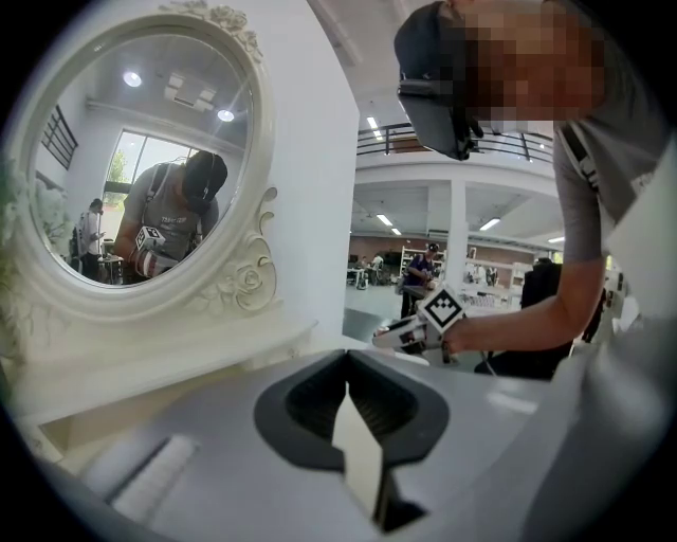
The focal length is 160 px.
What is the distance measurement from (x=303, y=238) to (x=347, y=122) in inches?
30.67

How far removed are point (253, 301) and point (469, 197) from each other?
431.2cm

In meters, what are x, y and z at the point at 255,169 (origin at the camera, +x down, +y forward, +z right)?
(-0.229, 0.302, -0.194)

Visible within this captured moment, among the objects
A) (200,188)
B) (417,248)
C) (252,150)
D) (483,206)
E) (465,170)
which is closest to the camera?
(200,188)

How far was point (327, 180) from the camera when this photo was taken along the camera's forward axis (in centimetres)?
60.8

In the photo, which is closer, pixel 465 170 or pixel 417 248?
pixel 465 170

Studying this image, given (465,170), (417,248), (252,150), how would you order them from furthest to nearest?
(417,248)
(465,170)
(252,150)

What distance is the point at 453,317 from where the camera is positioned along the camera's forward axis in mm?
241

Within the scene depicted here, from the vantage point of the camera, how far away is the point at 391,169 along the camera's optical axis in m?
2.602

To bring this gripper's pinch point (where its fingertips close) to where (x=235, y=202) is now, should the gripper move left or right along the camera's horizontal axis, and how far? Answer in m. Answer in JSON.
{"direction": "left", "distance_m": 0.229}

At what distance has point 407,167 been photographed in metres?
2.468

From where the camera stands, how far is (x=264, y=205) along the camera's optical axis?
1.145 feet

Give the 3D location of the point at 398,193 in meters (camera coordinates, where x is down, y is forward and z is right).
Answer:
(-1.750, 3.279, 1.279)

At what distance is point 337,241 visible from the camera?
761 mm

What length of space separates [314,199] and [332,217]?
153 mm

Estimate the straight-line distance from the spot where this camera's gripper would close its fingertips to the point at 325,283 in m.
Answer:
0.592

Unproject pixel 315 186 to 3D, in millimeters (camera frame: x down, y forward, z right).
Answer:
(-309, 544, -93)

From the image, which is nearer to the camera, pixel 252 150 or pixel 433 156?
pixel 252 150

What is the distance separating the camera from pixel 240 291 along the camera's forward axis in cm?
32.3

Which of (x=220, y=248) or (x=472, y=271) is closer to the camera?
(x=220, y=248)

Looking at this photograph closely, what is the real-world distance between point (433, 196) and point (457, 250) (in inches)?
59.56

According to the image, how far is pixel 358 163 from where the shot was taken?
2.800 m

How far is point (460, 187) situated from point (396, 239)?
4.401m

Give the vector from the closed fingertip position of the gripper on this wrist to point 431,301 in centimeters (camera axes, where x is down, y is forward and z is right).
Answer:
(0.0, 15.0, 15.1)

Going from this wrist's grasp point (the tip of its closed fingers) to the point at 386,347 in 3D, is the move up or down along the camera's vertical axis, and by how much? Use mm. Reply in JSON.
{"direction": "down", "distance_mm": 104}

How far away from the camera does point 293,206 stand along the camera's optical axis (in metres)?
0.455

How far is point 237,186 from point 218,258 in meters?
0.159
